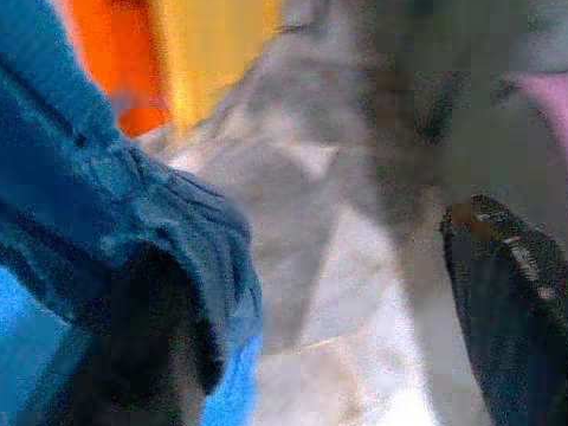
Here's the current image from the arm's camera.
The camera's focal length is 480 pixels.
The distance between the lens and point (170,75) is 76.9 cm.
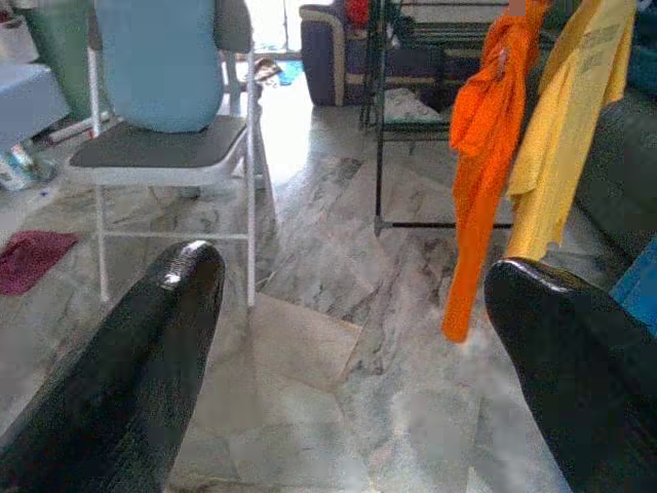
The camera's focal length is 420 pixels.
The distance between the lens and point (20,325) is 103.6 cm.
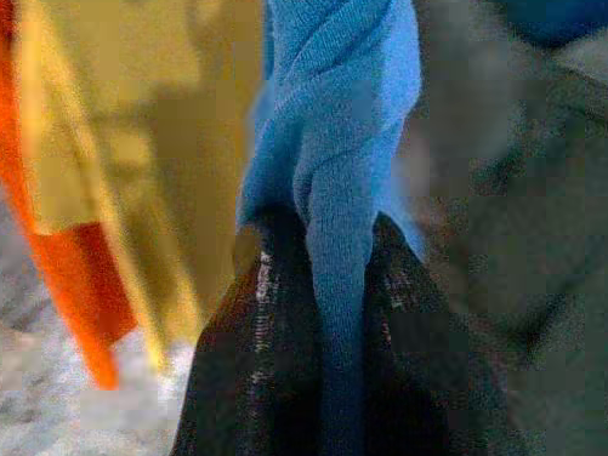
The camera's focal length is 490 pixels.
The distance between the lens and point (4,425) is 73.0 cm.
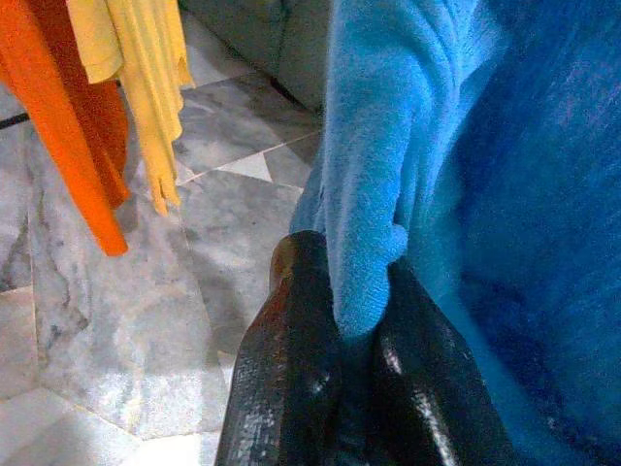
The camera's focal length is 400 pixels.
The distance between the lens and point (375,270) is 6.2 cm.
